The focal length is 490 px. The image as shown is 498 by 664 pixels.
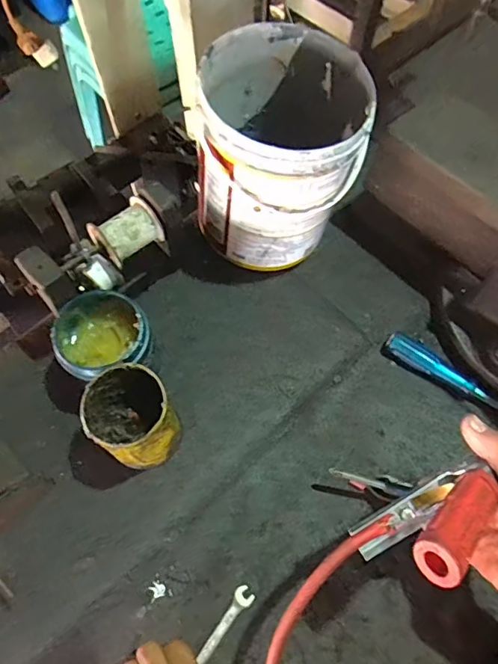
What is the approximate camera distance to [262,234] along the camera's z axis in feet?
1.815

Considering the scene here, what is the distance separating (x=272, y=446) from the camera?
0.531 meters

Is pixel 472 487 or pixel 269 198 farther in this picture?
pixel 269 198

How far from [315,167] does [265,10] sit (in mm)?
515

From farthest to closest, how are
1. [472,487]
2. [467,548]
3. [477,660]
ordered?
[477,660]
[472,487]
[467,548]

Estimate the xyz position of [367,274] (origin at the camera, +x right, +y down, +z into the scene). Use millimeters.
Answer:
(150, -72, 619)

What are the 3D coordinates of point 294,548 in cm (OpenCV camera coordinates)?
(4.5, 21.4, 48.4)

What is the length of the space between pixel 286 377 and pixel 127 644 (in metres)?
0.303

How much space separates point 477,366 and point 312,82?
1.190ft

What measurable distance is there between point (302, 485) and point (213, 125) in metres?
0.367

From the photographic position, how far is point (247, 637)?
45.7 centimetres

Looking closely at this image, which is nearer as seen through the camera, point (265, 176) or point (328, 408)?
point (265, 176)

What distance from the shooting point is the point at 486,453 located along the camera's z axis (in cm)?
35.7

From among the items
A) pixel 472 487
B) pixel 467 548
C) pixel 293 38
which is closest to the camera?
pixel 467 548

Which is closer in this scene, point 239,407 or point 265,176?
point 265,176

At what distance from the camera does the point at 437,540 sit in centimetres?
29.4

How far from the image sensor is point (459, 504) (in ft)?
1.060

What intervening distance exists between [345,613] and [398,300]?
1.149ft

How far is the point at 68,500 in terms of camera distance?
1.593 feet

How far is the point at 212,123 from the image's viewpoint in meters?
0.449

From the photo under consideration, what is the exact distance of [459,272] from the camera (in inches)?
22.43

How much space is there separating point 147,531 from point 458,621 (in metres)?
0.314

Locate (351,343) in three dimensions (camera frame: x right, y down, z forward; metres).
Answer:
(0.122, 0.014, 0.579)
